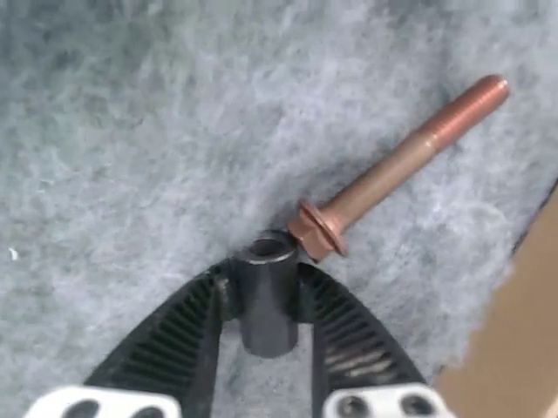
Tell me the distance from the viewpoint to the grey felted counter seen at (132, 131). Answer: about 0.106 m
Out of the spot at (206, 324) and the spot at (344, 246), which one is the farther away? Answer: the spot at (344, 246)
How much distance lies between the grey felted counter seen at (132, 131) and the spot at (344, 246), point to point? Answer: about 0.070 m
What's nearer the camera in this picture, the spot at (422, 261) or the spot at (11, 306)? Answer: the spot at (11, 306)
